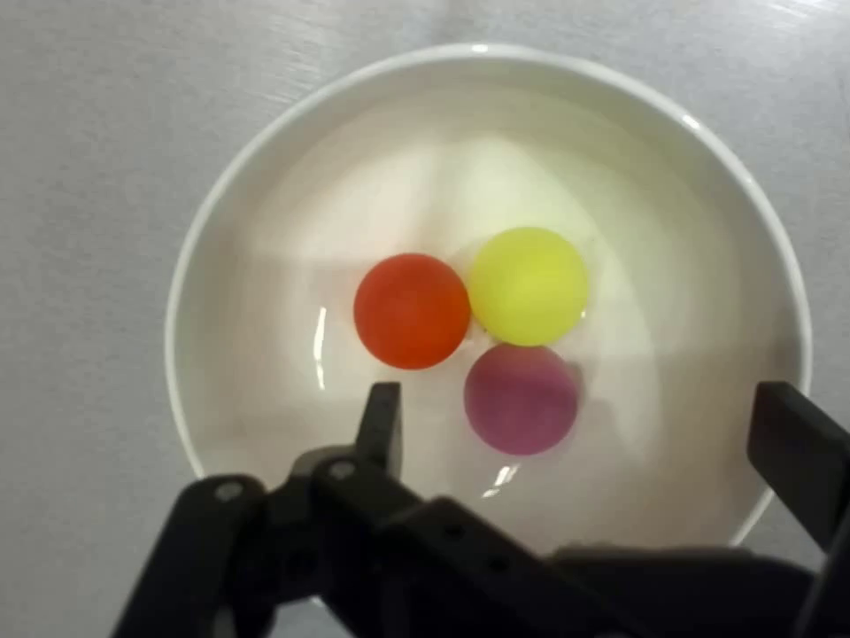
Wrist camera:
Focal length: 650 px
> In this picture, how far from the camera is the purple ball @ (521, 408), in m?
That's 0.207m.
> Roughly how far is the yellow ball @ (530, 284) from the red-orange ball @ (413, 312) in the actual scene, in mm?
It comes to 38mm.
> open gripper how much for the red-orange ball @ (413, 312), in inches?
Looks like 1.5in.
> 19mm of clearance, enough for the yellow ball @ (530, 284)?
no
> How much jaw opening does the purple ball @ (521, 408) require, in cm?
3.7cm
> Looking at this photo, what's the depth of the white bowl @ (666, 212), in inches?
Roughly 7.6in from the viewpoint.
